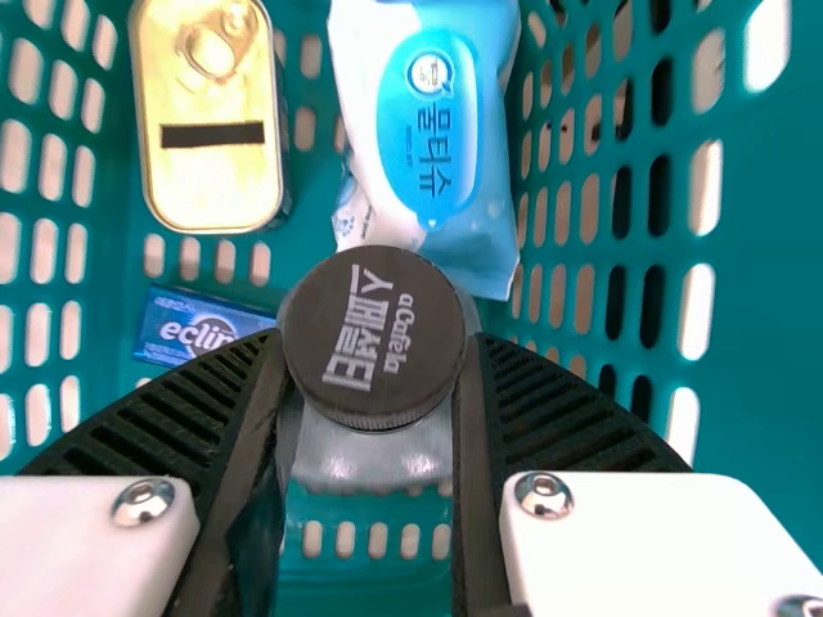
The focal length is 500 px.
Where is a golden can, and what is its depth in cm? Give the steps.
Position in the image: (206, 129)
Edges: (138, 121), (284, 108)
Apparent size = √((284 - 138)² + (121 - 108)²) = 147 px
Real size ≈ 5.9 cm
Depth = focal length · real size / apparent size = 500 · 5.9 / 147 = 20.1 cm
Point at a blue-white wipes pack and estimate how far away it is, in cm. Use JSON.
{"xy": [431, 142], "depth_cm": 21.1}
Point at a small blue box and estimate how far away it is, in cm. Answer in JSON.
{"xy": [192, 328], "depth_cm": 23.8}
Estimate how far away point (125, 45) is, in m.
0.231
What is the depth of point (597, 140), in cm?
18.1
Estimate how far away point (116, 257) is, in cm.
24.4
